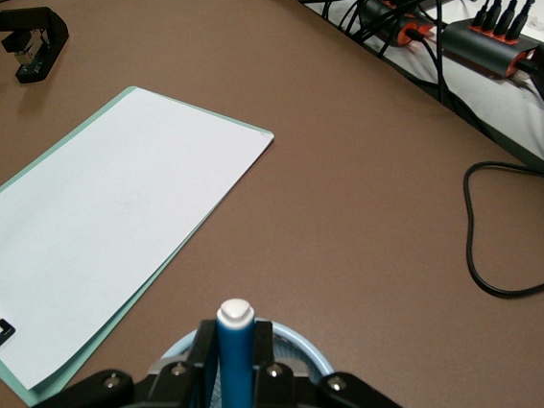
Subtracting the depth of the spot at 448,316 from that of the spot at 200,206 gives 8 cm.
The marker at 236,363 is at a depth of 14 cm.
Straight-line distance, the marker at 236,363 to the spot at 363,367: 13 cm.
The distance from the camera to the spot at 41,34 comes out to 53 cm.
The distance between the lens and the spot at 278,55 is 49 cm.
Between the spot at 228,57 and the spot at 363,367, the lens is nearest to the spot at 363,367.
Straight-line distance, the spot at 448,316 to the spot at 221,115: 30 cm.
The spot at 221,115 sits 42 cm from the camera.
